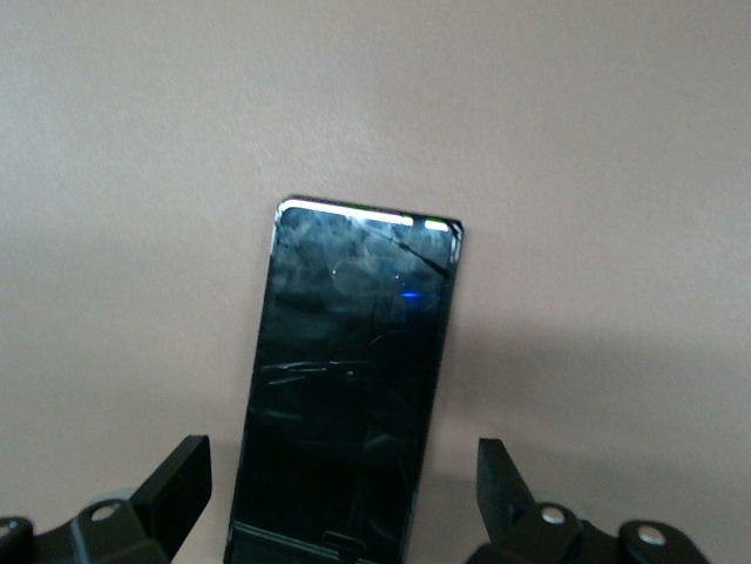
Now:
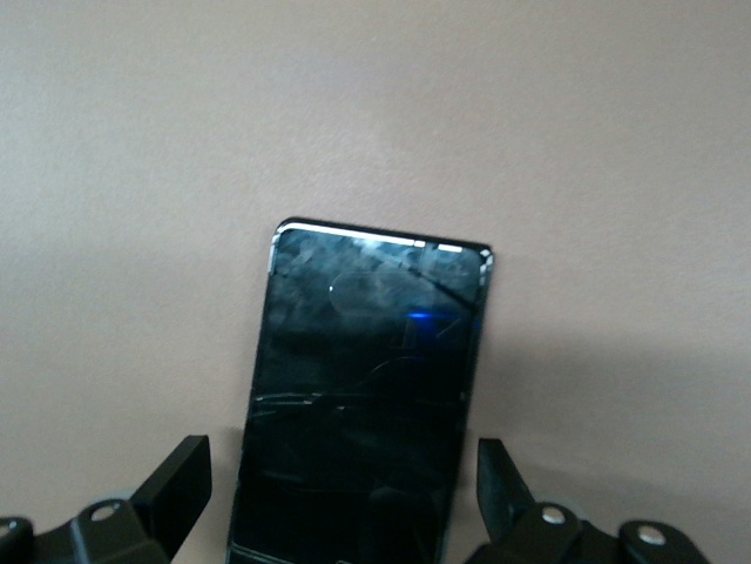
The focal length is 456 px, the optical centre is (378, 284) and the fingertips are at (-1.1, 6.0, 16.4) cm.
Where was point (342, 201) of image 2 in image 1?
[335, 182]
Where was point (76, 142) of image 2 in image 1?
[99, 127]
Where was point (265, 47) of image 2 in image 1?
[268, 44]
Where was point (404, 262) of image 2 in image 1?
[387, 234]
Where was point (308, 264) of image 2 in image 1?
[306, 236]
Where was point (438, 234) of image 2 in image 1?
[416, 210]
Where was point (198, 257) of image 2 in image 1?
[208, 231]
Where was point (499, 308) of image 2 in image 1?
[468, 278]
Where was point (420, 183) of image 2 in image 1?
[403, 167]
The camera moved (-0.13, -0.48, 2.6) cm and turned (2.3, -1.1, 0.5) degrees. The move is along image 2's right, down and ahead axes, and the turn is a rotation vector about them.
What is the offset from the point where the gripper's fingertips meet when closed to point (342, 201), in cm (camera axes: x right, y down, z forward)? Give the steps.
In image 1: (335, 182)
Lens distortion: small
With the camera's turn undone = (335, 182) rotated by (-2.3, 1.1, -0.5) degrees = (343, 202)
Shift in x = 343 - 342 = 1 px, too small to triangulate
Estimated depth ≈ 15.9 cm
Right of the camera = (x - centre x) · depth / focal length = (342 - 378) · 15.9 / 456 = -1.3 cm
Down from the camera = (y - centre y) · depth / focal length = (201 - 284) · 15.9 / 456 = -2.9 cm
Offset = (right, down, depth) - fingertips = (-1.3, -2.9, 15.9) - (-1.1, 6.0, 16.4) = (-0.2, -8.9, -0.5) cm
Would closing now pinch that exact spot? no
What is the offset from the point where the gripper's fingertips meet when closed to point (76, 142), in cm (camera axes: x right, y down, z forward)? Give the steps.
In image 1: (99, 127)
Lens distortion: small
With the camera's turn undone = (99, 127) rotated by (-2.3, 1.1, -0.5) degrees = (113, 151)
Shift in x = 113 - 76 = 37 px
Pixels from centre = 113 - 378 = -265 px
Depth = (focal length · move right - pixels from centre · move ahead) / shift = (456 · (-0.13) - (-265) · 2.6) / 37 = (-59.28 - (-689)) / 37 = 629.72 / 37 = 17.0 cm
Right of the camera = (x - centre x) · depth / focal length = (76 - 378) · 17.0 / 456 = -11.3 cm
Down from the camera = (y - centre y) · depth / focal length = (142 - 284) · 17.0 / 456 = -5.3 cm
Offset = (right, down, depth) - fingertips = (-11.3, -5.3, 17.0) - (-1.1, 6.0, 16.4) = (-10.2, -11.3, 0.6) cm
Would closing now pinch that exact spot? no
